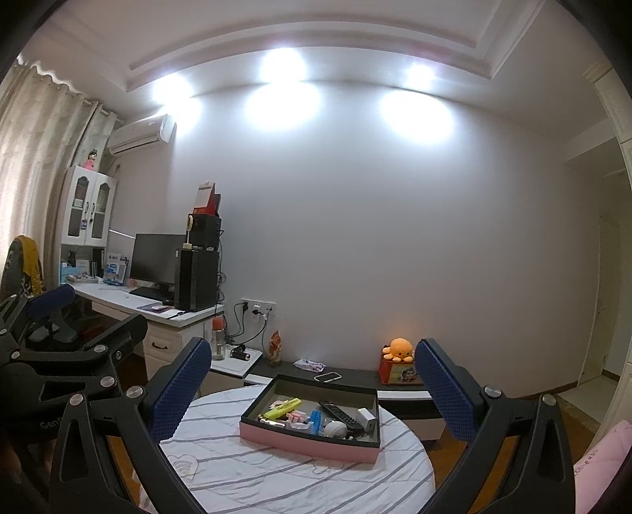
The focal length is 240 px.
Operator: The pink box located at column 308, row 437 and the white desk located at column 126, row 300: which is further from the camera?
Robot: The white desk
Operator: Estimate the distance between the camera and the dark screen located at column 156, row 259. Answer in centimeters. A rough figure will do. Say it as you would aloud.
Robot: One hundred fifty-one centimetres
Operator: am i right that the round tabletop located at column 284, row 479 is further from camera than the orange toy octopus located at column 399, row 348
Robot: No
Operator: Is the low dark shelf located at column 356, row 376 in excess of 200 centimetres from the lens?
Robot: No
Operator: distance camera the spot at pixel column 263, row 186
Answer in centimeters. A rough figure will do. Say it as you would aloud.
Robot: One hundred fifty-eight centimetres
Operator: Let me know the depth of the black remote located at column 341, row 413. Answer in centimeters. A rough figure will do. Say it as you would aloud.
Robot: Fifty-two centimetres
Operator: Farther one, the small white block located at column 367, row 417 or the spot at pixel column 157, row 199?
Robot: The spot at pixel column 157, row 199
Operator: Based on this photo, what's the distance between the pink box located at column 308, row 437 and the dark screen located at column 156, row 259 in centimeters? A rough figure will do. Say it as you would aloud.
Robot: One hundred sixty-three centimetres
